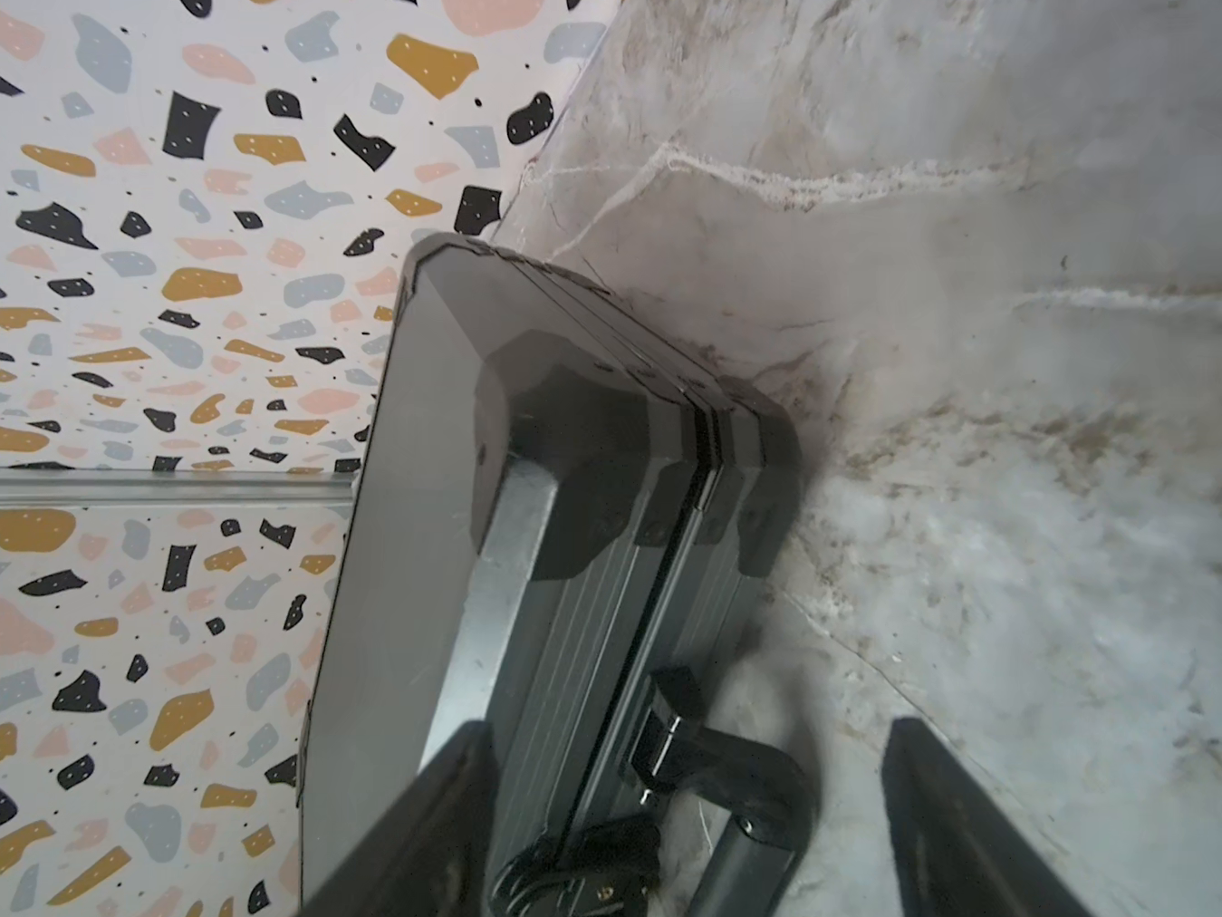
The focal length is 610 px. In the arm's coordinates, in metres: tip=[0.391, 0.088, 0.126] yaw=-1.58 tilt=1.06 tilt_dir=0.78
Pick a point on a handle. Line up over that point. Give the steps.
Handle: at (737, 806)
Going straight down, the gripper lands at: (1022, 664)
Offset right in the picture ≈ -0.075 m
Offset up in the picture ≈ -0.047 m
Picture right, in the arm's axes = (cos(yaw), sin(yaw)) = (cos(-1.58), sin(-1.58)) = (-0.009, -1.000)
Picture up, in the arm's axes = (-sin(yaw), cos(yaw)) = (1.000, -0.009)
Move = offset right × picture right + offset up × picture up = -0.075 × (-0.009, -1.000) + (-0.047) × (1.000, -0.009) = (-0.046, 0.075) m
New position = tip + move = (0.391, 0.088) + (-0.046, 0.075) = (0.345, 0.163) m
Distance to move = √((-0.046)² + 0.075²) = 0.088 m
Lined up to begin with (within 0.02 m)? 0.088 ≥ 0.02, so no
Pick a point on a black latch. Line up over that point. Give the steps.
Black latch: at (578, 881)
Going straight down, the gripper lands at: (1022, 664)
Offset right in the picture ≈ -0.120 m
Offset up in the picture ≈ -0.074 m
Picture right, in the arm's axes = (cos(yaw), sin(yaw)) = (cos(-1.58), sin(-1.58)) = (-0.009, -1.000)
Picture up, in the arm's axes = (-sin(yaw), cos(yaw)) = (1.000, -0.009)
Move = offset right × picture right + offset up × picture up = -0.120 × (-0.009, -1.000) + (-0.074) × (1.000, -0.009) = (-0.073, 0.121) m
New position = tip + move = (0.391, 0.088) + (-0.073, 0.121) = (0.318, 0.209) m
Distance to move = √((-0.073)² + 0.121²) = 0.141 m
Lined up to begin with (within 0.02 m)? 0.141 ≥ 0.02, so no
